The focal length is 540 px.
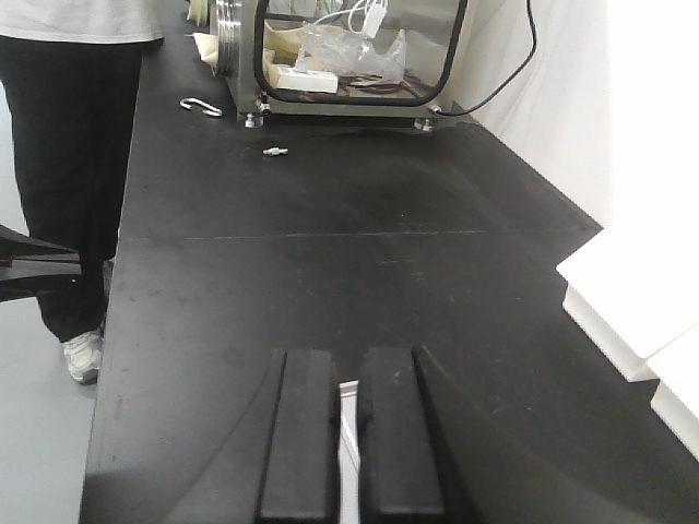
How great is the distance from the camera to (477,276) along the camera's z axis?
0.76 metres

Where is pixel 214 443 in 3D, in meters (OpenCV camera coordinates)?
(-0.116, 0.172, 0.473)

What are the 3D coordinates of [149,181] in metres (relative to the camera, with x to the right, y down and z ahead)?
(-0.299, -0.096, 0.817)

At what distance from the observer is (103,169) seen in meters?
1.27

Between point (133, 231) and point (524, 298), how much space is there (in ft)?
1.73

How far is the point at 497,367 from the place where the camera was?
2.016ft

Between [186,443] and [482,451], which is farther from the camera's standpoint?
[186,443]

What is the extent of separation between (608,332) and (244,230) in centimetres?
47.3

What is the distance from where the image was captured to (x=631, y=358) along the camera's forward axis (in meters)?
0.58

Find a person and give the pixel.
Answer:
[76,165]

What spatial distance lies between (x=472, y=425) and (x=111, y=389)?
1.614ft

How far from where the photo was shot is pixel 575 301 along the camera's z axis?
2.236 ft

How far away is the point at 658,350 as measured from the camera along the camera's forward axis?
0.55 metres

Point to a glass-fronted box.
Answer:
[350, 55]

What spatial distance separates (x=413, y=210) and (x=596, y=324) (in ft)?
1.09

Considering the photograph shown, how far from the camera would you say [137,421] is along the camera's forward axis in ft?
1.59

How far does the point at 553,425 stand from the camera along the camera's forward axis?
1.806 feet

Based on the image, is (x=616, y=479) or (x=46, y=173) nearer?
(x=616, y=479)

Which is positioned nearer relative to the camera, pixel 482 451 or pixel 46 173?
pixel 482 451
